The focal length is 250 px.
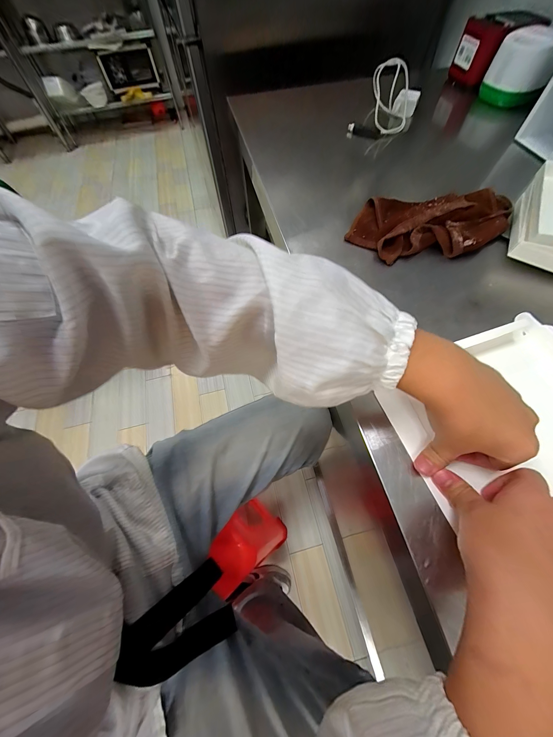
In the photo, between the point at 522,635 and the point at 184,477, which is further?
the point at 184,477

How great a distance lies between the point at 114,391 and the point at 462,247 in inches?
46.54

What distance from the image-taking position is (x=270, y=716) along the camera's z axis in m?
0.311

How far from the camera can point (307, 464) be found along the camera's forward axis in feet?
1.575

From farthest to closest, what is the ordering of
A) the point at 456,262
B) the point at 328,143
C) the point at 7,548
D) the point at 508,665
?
the point at 328,143
the point at 456,262
the point at 7,548
the point at 508,665

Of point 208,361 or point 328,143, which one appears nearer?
point 208,361

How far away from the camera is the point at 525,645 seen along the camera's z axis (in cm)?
13.0

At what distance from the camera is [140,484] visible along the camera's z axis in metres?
0.393

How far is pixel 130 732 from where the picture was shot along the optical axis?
0.885 feet

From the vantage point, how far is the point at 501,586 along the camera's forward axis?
15.0cm

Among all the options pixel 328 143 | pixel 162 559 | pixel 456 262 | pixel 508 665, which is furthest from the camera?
pixel 328 143

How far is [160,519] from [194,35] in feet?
3.733

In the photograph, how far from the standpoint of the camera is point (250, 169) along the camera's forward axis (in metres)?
1.078

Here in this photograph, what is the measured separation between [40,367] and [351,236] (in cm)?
42.2

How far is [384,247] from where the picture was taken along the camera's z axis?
386mm

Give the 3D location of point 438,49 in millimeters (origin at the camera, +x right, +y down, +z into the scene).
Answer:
(535, -1057, 837)

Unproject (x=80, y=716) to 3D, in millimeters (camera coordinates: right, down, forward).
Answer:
(-132, 234, 170)

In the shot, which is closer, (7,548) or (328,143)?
(7,548)

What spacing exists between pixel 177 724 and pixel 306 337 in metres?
0.481

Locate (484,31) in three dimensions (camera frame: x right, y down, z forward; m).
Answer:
(0.486, -0.787, 0.590)

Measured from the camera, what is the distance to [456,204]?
0.395 meters

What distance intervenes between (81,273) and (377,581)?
1043 mm

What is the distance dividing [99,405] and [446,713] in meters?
1.203
